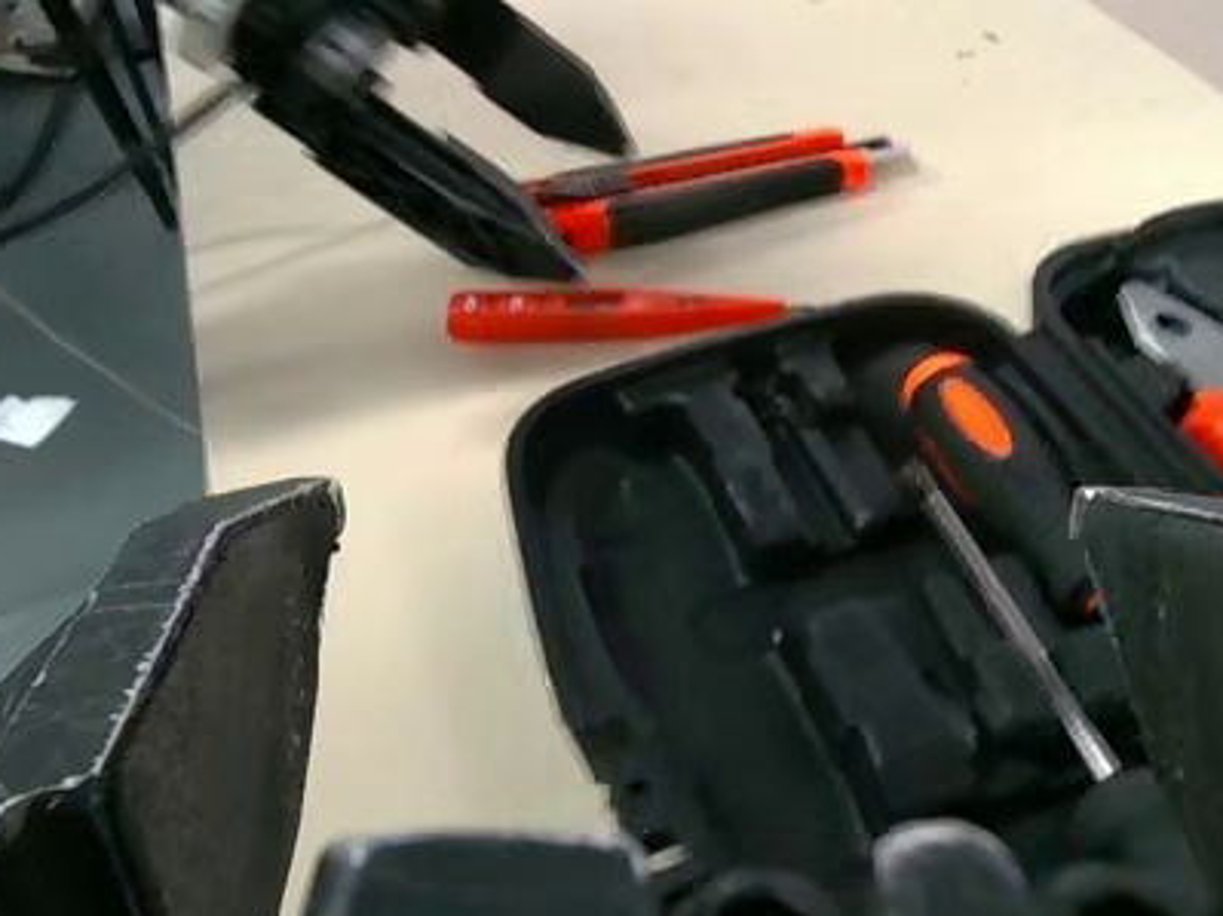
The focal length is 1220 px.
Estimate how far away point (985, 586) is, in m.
0.269
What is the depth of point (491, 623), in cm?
30.1
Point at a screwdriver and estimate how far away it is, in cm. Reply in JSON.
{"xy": [921, 390], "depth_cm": 30.9}
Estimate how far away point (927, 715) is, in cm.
24.2
